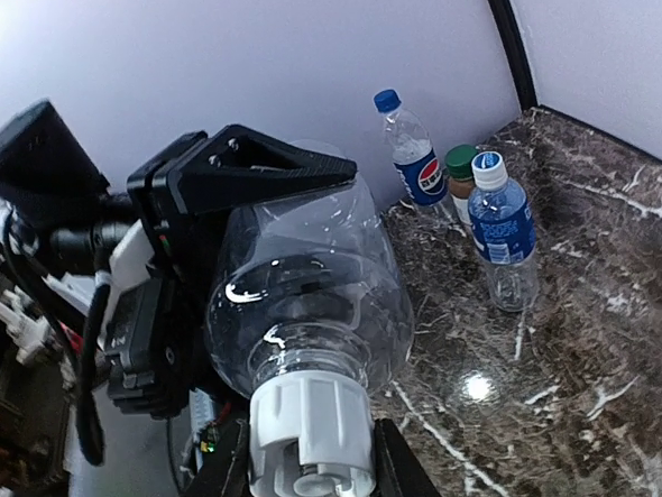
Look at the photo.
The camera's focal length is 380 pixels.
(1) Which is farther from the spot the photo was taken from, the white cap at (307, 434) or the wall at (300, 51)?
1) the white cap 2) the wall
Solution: 2)
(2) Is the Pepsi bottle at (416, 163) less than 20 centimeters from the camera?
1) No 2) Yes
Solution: 1)
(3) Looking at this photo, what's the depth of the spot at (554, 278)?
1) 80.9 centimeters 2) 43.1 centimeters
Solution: 2)
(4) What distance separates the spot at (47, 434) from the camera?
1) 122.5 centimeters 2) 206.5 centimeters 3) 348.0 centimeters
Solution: 2)
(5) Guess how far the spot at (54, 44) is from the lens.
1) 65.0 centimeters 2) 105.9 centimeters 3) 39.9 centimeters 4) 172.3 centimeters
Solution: 3)
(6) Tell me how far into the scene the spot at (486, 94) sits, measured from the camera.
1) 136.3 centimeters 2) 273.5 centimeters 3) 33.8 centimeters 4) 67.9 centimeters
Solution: 4)
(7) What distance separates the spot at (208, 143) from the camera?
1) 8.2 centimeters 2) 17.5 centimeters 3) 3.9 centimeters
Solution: 2)
